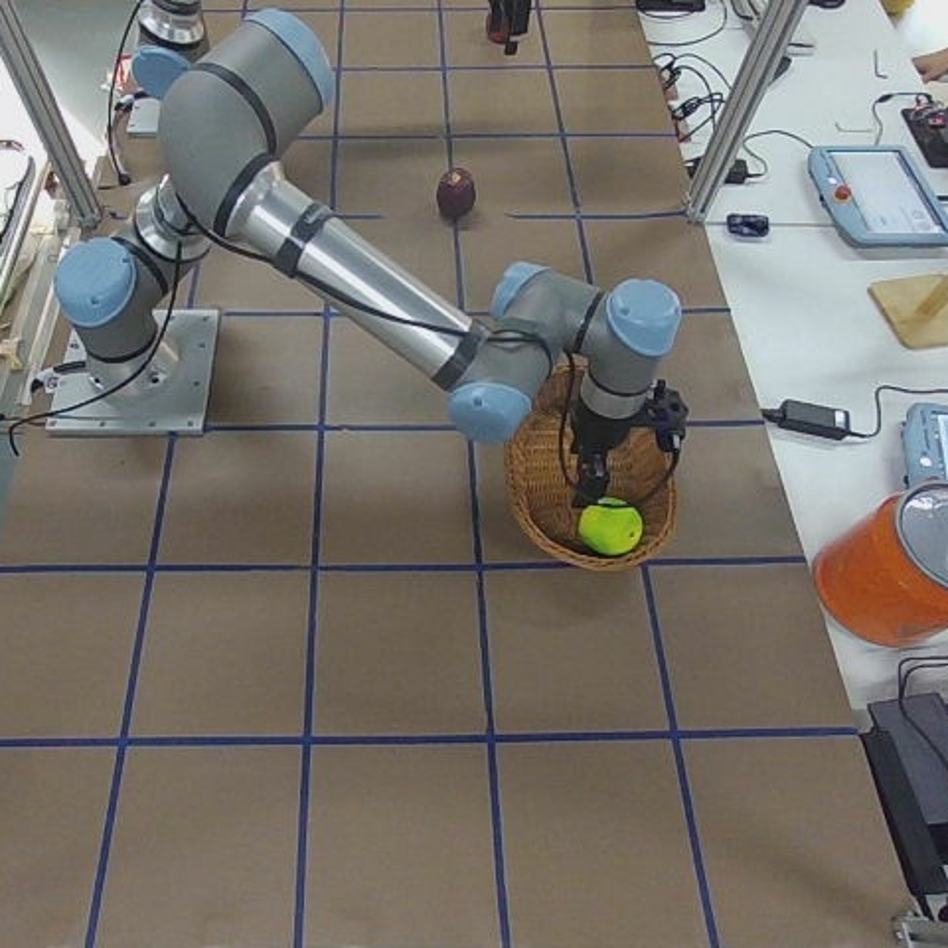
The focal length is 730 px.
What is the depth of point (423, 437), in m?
1.175
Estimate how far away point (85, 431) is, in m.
1.177
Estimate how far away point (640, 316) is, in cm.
73.0
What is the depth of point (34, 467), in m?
1.149
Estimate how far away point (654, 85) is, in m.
1.642
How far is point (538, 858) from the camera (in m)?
0.877
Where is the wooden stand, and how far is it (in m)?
(925, 313), 1.366 m
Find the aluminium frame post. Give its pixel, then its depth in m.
(775, 40), 1.099 m
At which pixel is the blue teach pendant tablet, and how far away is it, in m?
(875, 198), 1.516 m
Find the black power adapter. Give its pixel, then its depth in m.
(800, 417), 1.253 m
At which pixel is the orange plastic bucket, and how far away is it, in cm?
(921, 561), 91.9 cm
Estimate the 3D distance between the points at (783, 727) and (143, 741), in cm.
83.3
